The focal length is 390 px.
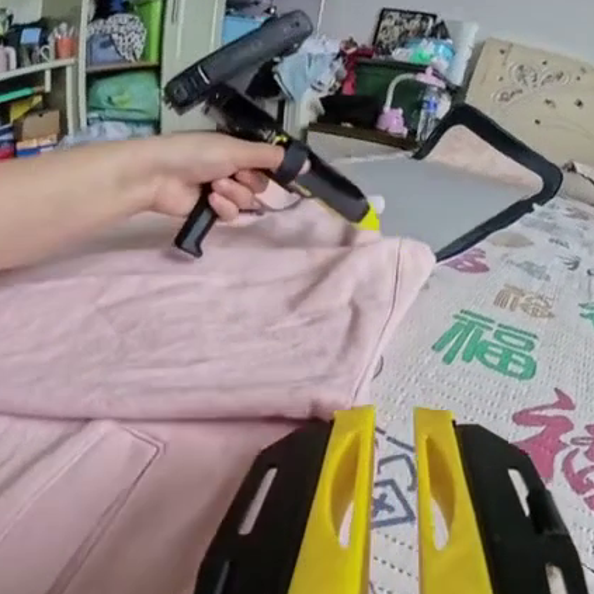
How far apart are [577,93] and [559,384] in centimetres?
192.8

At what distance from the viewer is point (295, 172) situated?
35.1 centimetres

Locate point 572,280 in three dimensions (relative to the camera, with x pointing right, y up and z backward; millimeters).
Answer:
(404, 49, -506)

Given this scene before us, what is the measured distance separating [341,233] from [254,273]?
0.144 metres

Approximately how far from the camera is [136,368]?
0.258 metres

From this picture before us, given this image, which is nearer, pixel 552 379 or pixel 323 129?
pixel 552 379

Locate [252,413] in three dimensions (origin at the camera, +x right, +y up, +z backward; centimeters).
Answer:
(-2.8, -6.6, -22.8)

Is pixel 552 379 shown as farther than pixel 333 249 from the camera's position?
No

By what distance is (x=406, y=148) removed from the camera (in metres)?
1.661

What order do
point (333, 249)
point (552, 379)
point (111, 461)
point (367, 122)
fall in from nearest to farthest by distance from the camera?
point (111, 461)
point (552, 379)
point (333, 249)
point (367, 122)

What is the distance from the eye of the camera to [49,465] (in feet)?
0.605

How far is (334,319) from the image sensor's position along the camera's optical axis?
322 millimetres

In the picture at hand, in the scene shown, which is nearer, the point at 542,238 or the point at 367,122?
the point at 542,238

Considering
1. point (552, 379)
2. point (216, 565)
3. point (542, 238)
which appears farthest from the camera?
point (542, 238)

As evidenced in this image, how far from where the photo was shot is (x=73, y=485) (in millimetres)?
178

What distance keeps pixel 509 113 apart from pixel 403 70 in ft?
1.785

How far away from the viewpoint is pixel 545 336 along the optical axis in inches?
13.80

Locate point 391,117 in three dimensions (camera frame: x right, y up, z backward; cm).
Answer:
(39.1, 86.2, -179.2)

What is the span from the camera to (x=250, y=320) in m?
0.317

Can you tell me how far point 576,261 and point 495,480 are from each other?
69.0 centimetres

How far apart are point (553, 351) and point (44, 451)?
0.421 metres

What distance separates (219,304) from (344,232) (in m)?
0.205

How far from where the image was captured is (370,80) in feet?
6.145
